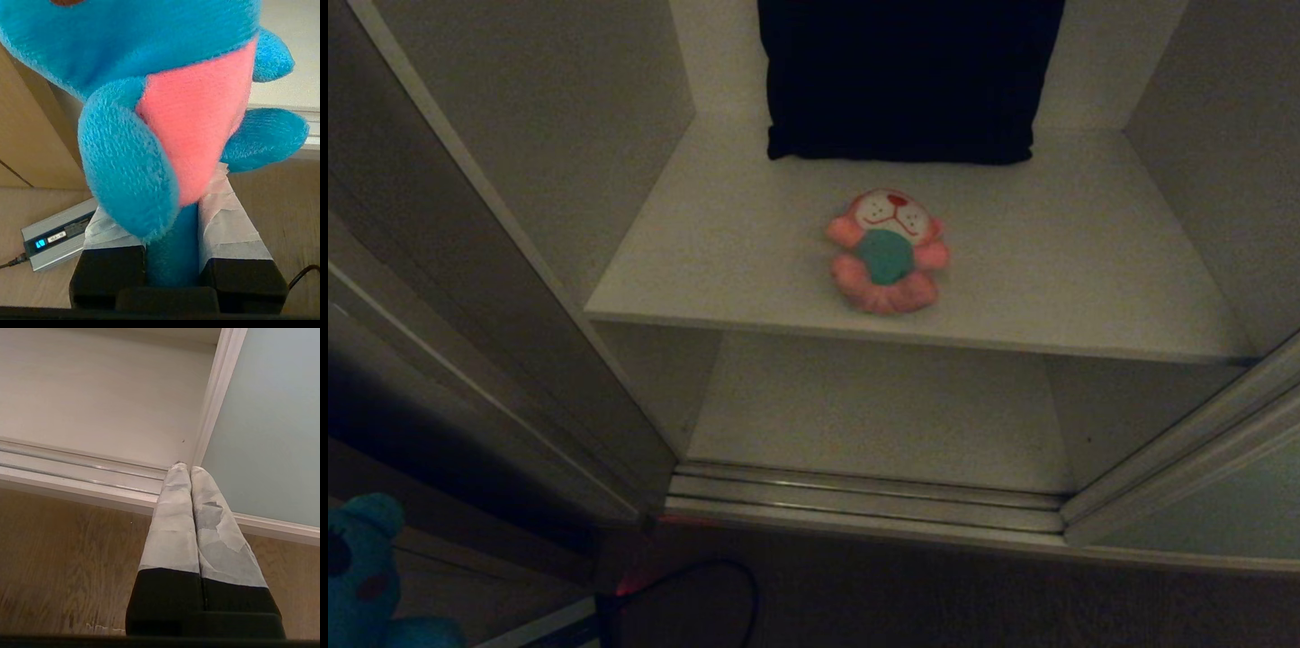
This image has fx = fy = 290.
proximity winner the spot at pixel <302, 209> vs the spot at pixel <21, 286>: The spot at pixel <21, 286>.
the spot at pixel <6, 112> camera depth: 37.8 centimetres.
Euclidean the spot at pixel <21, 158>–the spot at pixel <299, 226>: 63.1 centimetres.
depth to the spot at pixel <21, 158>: 52.3 centimetres.
